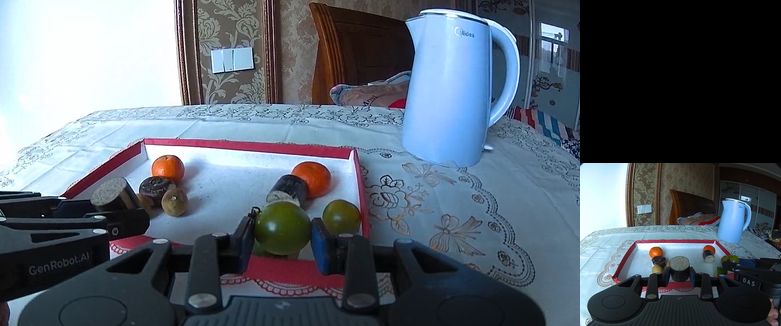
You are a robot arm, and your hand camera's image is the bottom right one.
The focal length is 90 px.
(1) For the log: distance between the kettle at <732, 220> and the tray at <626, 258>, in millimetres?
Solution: 485 mm
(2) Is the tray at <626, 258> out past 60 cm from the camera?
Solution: No
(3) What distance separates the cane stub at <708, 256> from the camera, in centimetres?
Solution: 26.5 cm
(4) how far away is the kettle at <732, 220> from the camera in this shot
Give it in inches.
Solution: 16.2 in
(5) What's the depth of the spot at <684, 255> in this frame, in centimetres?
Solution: 31.4 cm
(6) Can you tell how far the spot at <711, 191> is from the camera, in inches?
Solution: 90.4 in
